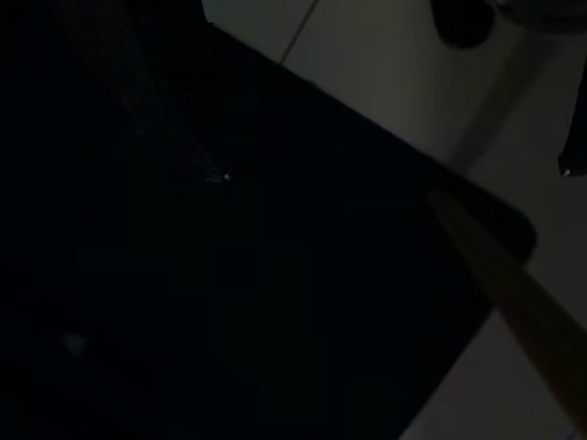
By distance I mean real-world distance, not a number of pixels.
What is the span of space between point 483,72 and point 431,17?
8.5cm

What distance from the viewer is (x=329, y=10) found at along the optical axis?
628 millimetres

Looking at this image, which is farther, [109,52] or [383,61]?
[383,61]

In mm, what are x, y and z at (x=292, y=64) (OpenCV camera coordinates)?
(1, -178, 648)

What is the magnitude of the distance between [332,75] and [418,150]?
13.5 cm

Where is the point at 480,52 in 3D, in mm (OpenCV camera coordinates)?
(211, -189, 617)

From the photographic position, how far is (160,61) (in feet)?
0.254

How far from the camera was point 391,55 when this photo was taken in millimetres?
632

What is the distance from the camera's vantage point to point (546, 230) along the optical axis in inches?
25.48

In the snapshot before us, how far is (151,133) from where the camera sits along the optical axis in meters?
0.088

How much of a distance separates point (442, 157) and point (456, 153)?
1.7 centimetres

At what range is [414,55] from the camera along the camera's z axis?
628mm

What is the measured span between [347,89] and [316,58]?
5.0 cm

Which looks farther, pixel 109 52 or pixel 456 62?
pixel 456 62

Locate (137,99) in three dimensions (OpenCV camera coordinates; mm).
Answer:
(-22, -17, 82)

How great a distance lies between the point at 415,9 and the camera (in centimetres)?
61.5

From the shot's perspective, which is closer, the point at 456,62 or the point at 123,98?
the point at 123,98

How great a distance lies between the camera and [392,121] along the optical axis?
64.8 centimetres

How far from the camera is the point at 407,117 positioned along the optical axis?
64.5 cm

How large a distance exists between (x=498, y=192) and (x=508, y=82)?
0.127 meters
